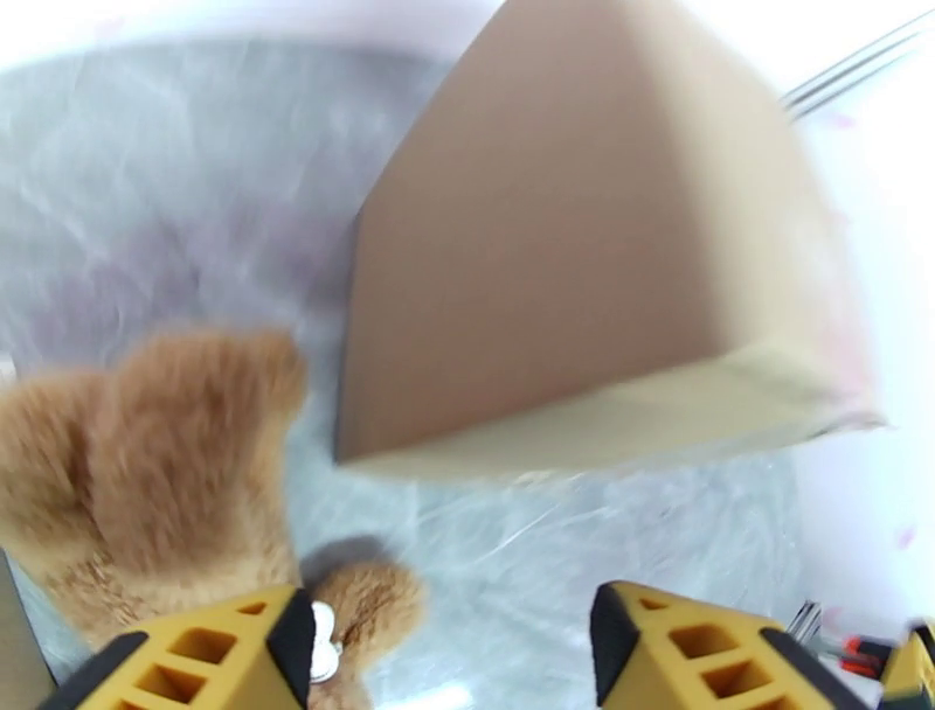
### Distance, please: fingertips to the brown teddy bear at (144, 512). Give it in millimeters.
89 mm.

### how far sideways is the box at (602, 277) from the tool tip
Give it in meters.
Right: 0.026 m.

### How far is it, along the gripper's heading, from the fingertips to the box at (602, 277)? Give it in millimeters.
32 mm.

